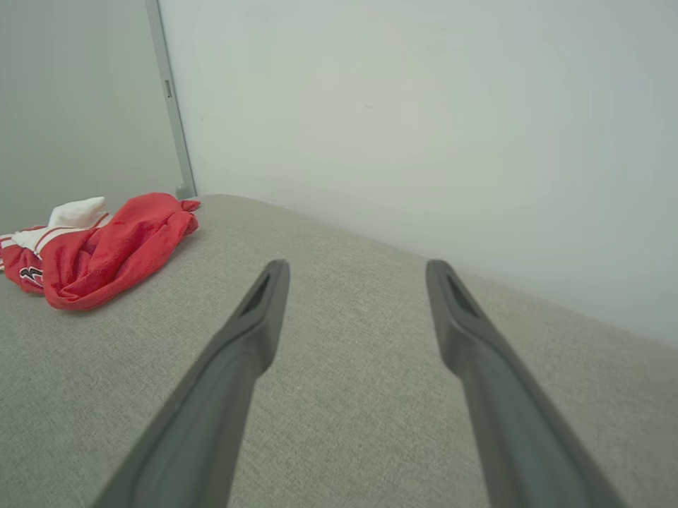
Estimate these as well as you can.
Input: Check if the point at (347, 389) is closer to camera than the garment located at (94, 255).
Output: Yes.
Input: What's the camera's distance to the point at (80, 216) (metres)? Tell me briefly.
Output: From where the picture was taken, the point at (80, 216) is about 0.447 m away.
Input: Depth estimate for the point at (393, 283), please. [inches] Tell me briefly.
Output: The depth of the point at (393, 283) is 15.9 in.
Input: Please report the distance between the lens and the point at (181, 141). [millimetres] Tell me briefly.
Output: Relative to the camera, the point at (181, 141) sits at a depth of 972 mm.
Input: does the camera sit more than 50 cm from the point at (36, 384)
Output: No.
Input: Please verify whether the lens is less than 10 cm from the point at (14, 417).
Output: No.
